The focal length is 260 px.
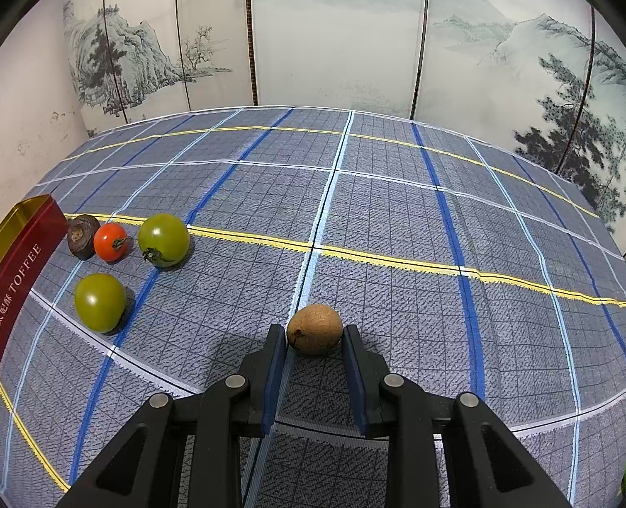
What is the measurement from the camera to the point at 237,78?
69.9 centimetres

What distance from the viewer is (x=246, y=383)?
74 millimetres

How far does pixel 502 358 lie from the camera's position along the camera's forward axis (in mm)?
110

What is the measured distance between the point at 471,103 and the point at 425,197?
597 mm

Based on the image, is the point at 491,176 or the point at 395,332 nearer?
the point at 395,332

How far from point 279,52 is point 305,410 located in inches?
32.92

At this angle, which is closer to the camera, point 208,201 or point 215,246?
point 215,246

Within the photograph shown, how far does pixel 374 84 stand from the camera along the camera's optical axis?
60.6 cm

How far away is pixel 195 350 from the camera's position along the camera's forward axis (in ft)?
0.388

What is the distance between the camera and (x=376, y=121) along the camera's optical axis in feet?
1.190

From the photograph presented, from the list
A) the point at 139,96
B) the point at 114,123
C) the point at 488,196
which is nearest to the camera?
the point at 488,196

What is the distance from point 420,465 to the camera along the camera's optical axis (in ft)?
0.132

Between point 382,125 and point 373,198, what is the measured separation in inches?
8.48

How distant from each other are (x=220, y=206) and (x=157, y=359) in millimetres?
131

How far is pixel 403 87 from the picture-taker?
0.587 meters

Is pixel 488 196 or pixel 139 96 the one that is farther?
pixel 139 96

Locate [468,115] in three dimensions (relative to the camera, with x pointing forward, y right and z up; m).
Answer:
(0.551, 0.444, 0.404)

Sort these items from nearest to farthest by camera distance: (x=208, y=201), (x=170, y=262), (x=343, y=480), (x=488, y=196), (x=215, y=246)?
(x=343, y=480) → (x=170, y=262) → (x=215, y=246) → (x=208, y=201) → (x=488, y=196)

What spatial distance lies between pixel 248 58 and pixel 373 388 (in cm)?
89.5

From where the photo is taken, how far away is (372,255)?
0.165 meters

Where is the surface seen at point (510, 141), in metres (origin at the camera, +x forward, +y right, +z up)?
(0.519, 0.569, 0.337)

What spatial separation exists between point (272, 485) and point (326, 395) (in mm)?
51

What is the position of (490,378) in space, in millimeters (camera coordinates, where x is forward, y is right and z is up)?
(103, 100, -68)
